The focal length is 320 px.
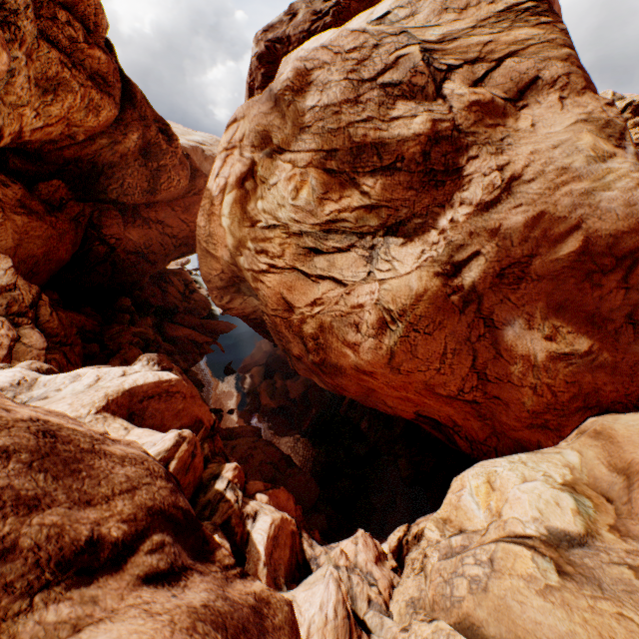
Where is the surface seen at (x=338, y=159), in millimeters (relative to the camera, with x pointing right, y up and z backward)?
(995, 8190, -16328)

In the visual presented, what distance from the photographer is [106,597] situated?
298 cm

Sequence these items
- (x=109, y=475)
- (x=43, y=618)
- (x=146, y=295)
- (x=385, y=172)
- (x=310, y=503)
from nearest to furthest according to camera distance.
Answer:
(x=43, y=618) → (x=109, y=475) → (x=385, y=172) → (x=310, y=503) → (x=146, y=295)

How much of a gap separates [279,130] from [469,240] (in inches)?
469

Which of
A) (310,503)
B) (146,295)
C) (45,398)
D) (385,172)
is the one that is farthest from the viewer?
(146,295)

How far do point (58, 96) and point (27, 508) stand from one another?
27.8 m

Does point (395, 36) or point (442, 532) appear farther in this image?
point (395, 36)

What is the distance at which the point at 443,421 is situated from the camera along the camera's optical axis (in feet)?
52.9

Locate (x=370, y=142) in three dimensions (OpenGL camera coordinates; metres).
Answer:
(2.46, 8.49, -15.30)

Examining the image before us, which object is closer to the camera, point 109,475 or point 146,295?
point 109,475

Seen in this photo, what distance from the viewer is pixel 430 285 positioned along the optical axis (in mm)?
14047

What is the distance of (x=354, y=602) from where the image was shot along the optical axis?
11.0m

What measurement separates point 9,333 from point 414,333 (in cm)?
2074

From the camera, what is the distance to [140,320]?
39750 mm

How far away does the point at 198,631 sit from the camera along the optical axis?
10.1ft

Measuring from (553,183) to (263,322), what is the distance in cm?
1870

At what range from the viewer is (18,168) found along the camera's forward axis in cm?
2480

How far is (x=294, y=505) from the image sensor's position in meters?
14.1

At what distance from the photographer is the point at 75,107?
21672 millimetres

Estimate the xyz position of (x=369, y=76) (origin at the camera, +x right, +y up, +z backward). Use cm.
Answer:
(250, 1204, -1583)

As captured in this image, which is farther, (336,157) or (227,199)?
(227,199)

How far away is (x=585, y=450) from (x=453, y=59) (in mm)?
18239

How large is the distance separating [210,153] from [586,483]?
43.3 metres
